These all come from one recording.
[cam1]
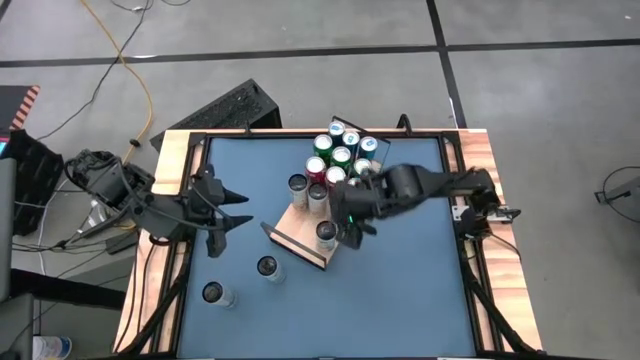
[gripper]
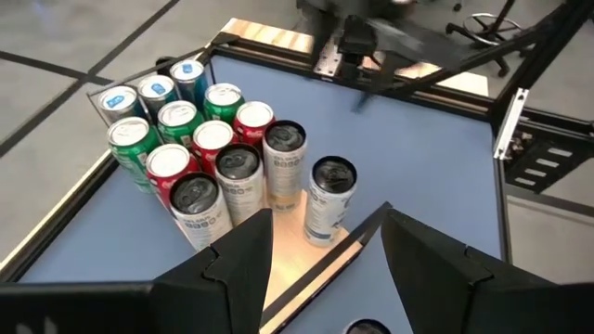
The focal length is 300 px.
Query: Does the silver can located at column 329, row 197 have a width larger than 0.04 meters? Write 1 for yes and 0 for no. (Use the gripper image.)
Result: 1
